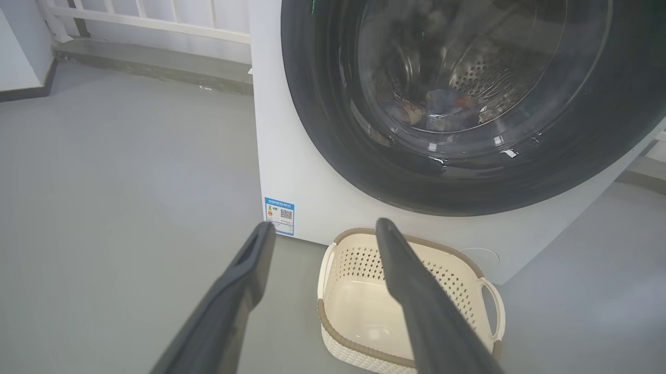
**Find the distance between the spot at 600,307 and the camera.
[A] 101.8 cm [B] 54.4 cm**
B

**Guess how far the spot at 195,85 is from the lens.
[A] 51.8 cm [B] 24.3 cm [C] 11.4 cm [D] 110.7 cm**
D

**distance camera the spot at 433,238
[A] 50.1 cm [B] 30.1 cm**
A

**Check which of the spot at 527,331 and the spot at 173,125 is farther from the camera.
[A] the spot at 527,331 [B] the spot at 173,125**
B

